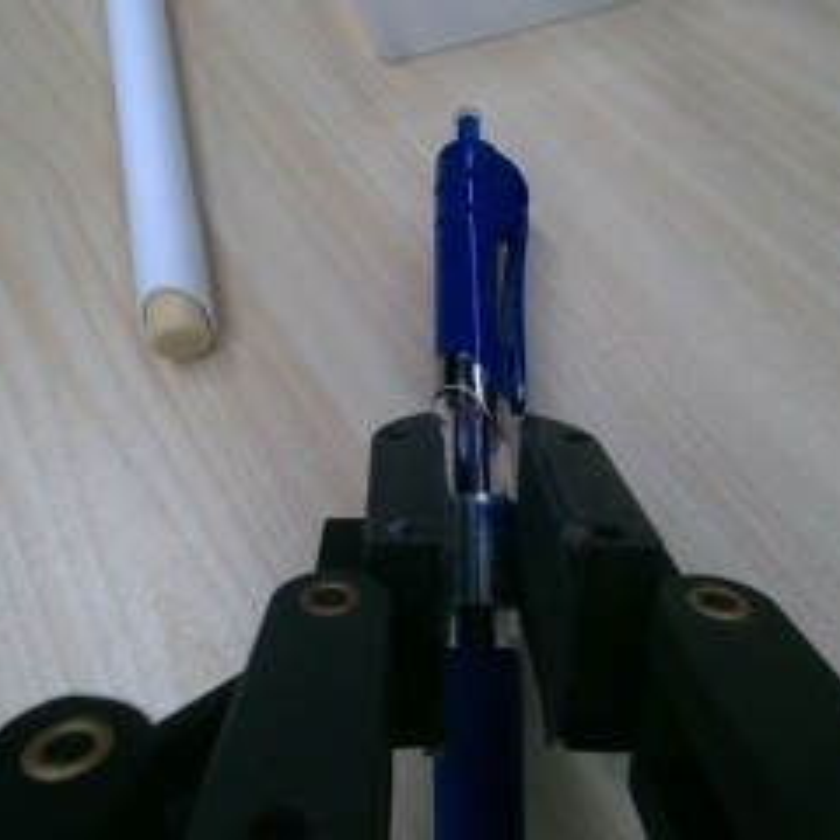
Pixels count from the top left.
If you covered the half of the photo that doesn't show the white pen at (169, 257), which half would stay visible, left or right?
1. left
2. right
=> 1
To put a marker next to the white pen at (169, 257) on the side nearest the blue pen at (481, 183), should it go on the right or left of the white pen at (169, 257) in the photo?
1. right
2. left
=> 1
